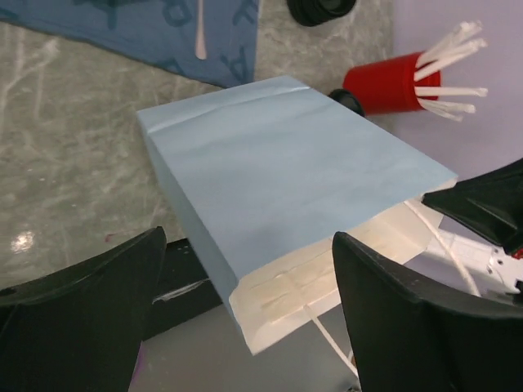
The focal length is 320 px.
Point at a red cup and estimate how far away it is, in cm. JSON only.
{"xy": [382, 85], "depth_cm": 59.8}
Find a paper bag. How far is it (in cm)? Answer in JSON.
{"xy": [267, 167], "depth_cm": 27.6}
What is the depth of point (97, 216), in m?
0.407
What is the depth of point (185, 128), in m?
0.323
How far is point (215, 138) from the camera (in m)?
0.309
